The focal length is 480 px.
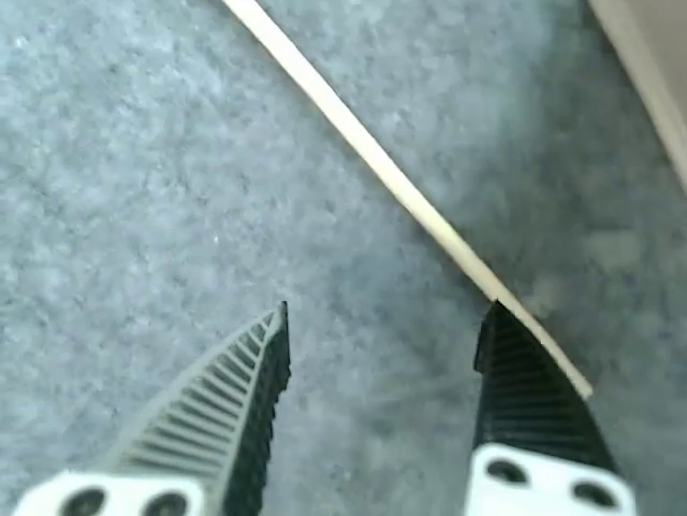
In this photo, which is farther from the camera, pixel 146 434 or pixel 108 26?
pixel 108 26

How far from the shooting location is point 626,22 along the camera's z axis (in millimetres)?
121

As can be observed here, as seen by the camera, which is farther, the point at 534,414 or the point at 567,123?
the point at 567,123

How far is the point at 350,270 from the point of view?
143 millimetres

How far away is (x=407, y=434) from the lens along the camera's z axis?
0.552ft

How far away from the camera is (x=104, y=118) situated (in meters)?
0.129

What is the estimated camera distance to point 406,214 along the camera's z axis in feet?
0.452

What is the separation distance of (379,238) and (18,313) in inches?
4.52

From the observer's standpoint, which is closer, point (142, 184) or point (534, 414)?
point (534, 414)

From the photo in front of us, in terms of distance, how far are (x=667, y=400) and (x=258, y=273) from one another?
141mm

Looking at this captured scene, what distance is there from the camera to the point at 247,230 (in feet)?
0.457

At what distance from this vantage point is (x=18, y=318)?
153 millimetres

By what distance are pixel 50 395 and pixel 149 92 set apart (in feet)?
0.353

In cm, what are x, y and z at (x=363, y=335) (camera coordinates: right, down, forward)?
(0.7, 2.3, 15.1)

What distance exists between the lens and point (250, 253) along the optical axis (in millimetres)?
142

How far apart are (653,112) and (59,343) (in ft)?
0.614

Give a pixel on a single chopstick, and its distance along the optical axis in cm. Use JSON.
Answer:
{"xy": [364, 151], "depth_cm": 13.2}

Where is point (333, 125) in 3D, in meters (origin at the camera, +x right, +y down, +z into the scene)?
(-0.002, -0.036, 0.129)
